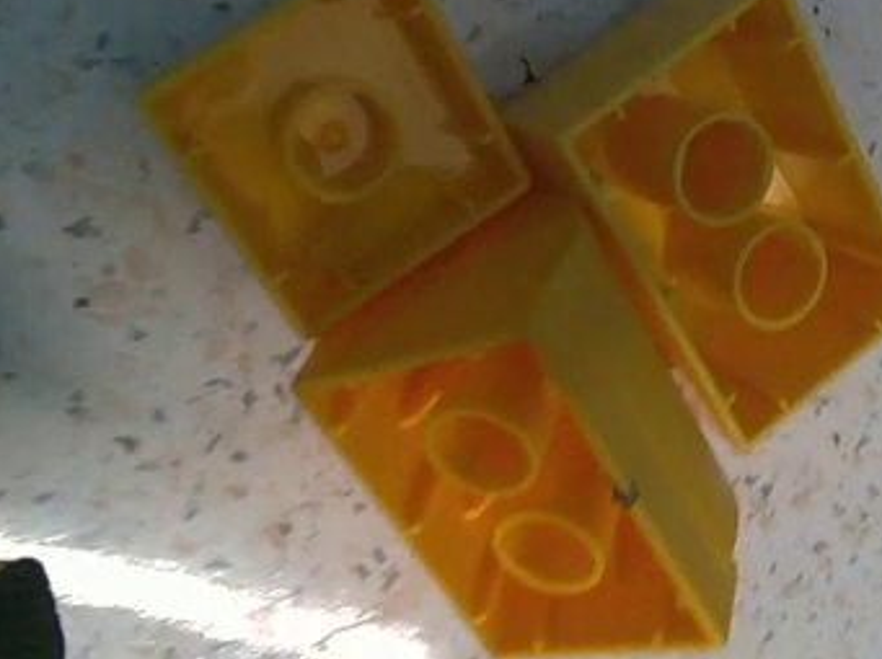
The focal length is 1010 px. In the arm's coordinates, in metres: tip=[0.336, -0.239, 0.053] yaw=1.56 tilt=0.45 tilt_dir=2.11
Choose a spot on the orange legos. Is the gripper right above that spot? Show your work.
Orange legos: at (526, 311)
Where the gripper would land: (418, 496)
Error right in the picture: about 0.005 m
Error up in the picture: about 0.026 m
Picture right, in the arm's axes = (cos(yaw), sin(yaw)) = (cos(1.56), sin(1.56)) = (0.011, 1.000)
Picture up, in the arm's axes = (-sin(yaw), cos(yaw)) = (-1.000, 0.011)
Move = error right * picture right + error up * picture up = 0.005 * (0.011, 1.000) + 0.026 * (-1.000, 0.011) = (-0.026, 0.005) m
Goal = tip + move = (0.336, -0.239) + (-0.026, 0.005) = (0.310, -0.234) m
Length of the move = sqrt((-0.026)^2 + 0.005^2) = 0.026 m
Lined up (within 0.02 m)? 0.026 >= 0.02, so no
